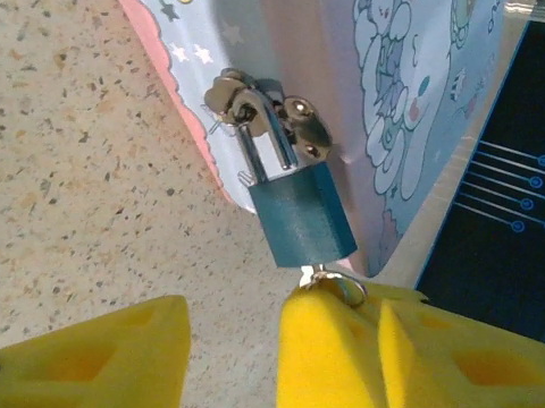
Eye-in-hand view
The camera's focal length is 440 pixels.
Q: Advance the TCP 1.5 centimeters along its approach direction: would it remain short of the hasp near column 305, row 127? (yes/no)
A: Yes
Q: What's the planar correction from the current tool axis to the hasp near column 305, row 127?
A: Right 0.5 centimeters; up 3.1 centimeters
